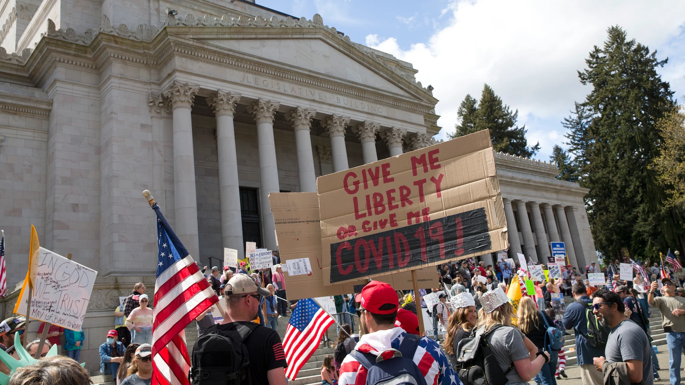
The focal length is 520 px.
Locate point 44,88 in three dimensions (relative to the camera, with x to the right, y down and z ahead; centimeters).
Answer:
(-1422, -496, 2503)

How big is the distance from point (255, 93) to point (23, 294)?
68.1ft

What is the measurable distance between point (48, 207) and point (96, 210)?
208 centimetres

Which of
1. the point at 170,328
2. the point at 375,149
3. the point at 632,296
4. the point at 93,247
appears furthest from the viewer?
the point at 375,149

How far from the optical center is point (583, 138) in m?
63.6

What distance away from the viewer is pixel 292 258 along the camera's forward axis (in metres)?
7.05

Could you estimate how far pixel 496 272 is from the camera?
30047 mm

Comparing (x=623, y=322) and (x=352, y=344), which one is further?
(x=352, y=344)

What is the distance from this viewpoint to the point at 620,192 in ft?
165

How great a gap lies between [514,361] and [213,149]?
26.2 m

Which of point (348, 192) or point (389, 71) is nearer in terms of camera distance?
point (348, 192)

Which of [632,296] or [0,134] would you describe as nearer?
[632,296]

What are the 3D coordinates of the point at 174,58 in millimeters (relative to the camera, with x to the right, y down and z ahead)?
(-7612, -6100, 23828)

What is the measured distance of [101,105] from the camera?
24.3 m

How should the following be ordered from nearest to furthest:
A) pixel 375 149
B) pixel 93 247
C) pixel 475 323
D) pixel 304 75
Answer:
pixel 475 323, pixel 93 247, pixel 304 75, pixel 375 149

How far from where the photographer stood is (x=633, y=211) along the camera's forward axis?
48.9 metres

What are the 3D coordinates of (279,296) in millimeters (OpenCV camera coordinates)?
(-2138, 3561, 17922)

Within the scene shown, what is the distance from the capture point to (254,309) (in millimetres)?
4227

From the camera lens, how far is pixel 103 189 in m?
23.1

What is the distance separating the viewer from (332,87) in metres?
29.3

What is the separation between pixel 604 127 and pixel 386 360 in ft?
177

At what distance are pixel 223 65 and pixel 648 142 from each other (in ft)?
130

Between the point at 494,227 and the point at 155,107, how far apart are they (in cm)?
2178
